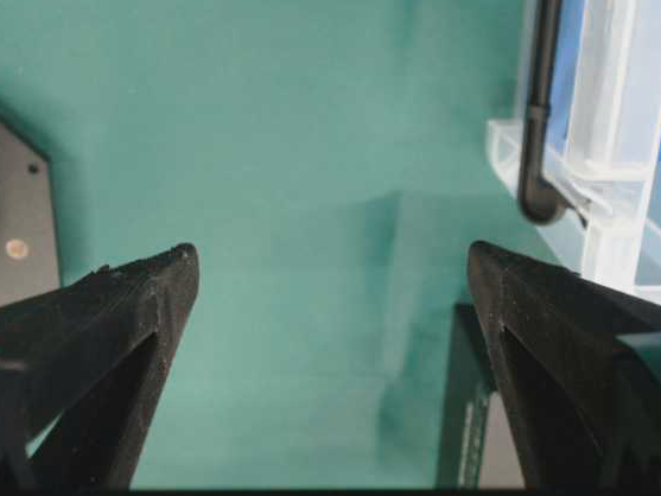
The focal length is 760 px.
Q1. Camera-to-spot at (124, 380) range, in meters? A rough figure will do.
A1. Approx. 0.14 metres.

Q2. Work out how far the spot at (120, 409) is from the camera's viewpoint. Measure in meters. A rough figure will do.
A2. Approx. 0.13 metres.

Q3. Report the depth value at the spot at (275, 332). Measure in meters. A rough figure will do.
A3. Approx. 0.44 metres.

